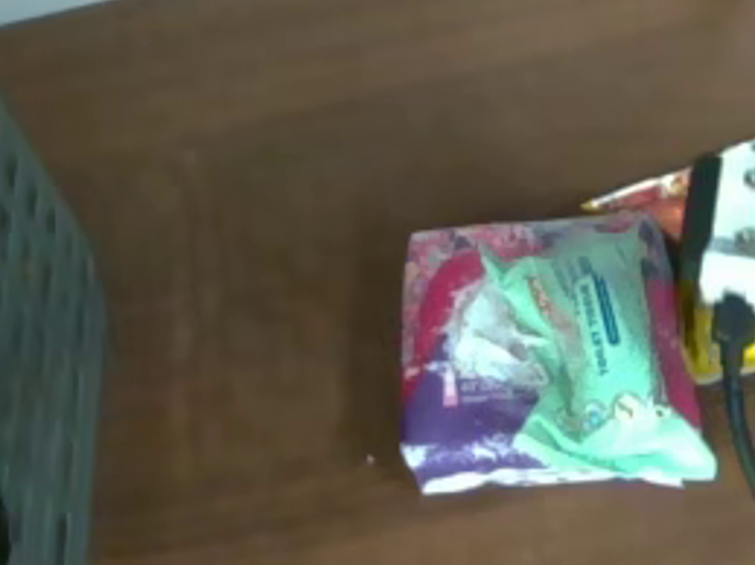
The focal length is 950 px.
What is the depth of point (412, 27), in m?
0.649
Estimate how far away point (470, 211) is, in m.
0.555
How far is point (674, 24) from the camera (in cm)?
61.6
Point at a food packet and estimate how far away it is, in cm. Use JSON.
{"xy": [549, 397], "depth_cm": 40.3}
